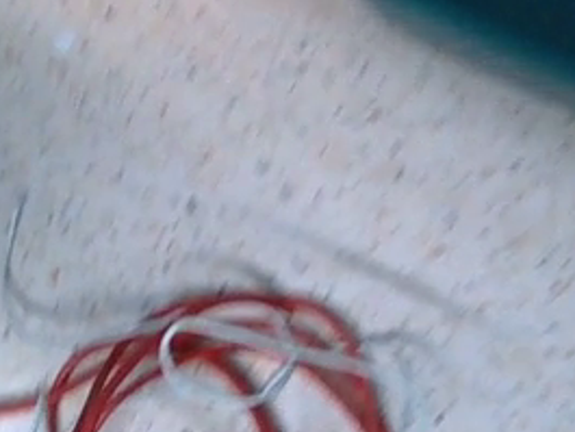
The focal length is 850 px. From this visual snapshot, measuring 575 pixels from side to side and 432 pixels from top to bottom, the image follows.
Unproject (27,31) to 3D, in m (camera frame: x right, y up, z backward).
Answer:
(-0.090, 0.064, -0.291)

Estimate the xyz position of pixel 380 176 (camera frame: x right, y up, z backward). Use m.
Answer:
(0.030, 0.013, -0.278)

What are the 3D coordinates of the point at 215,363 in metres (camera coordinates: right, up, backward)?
(-0.023, -0.047, -0.274)

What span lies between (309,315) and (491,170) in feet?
0.246

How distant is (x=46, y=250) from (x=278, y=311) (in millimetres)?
81

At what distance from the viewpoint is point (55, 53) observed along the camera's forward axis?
0.949ft

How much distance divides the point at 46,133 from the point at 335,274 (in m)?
0.109

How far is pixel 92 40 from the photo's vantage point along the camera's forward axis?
0.289 meters

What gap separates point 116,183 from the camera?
0.930 feet

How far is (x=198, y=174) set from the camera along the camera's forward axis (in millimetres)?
282

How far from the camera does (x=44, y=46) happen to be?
29.0 centimetres

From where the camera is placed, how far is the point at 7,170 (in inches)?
11.28

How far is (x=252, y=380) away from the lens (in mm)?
274

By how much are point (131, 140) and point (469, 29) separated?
12.3cm

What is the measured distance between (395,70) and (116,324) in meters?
0.124

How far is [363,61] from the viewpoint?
11.09 inches

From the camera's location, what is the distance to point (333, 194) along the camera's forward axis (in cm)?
27.8
